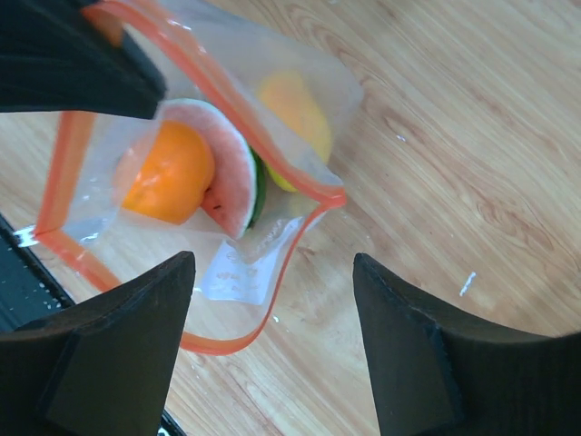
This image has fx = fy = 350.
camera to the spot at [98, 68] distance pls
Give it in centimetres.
Around 11.9 cm
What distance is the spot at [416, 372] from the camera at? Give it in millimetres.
Around 78 mm
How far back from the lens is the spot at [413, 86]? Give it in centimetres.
Around 35.8 cm
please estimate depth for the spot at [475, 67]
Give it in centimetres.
Around 35.8 cm
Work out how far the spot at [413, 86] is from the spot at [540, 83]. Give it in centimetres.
Around 12.7 cm
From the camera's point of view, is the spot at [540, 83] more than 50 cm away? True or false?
False
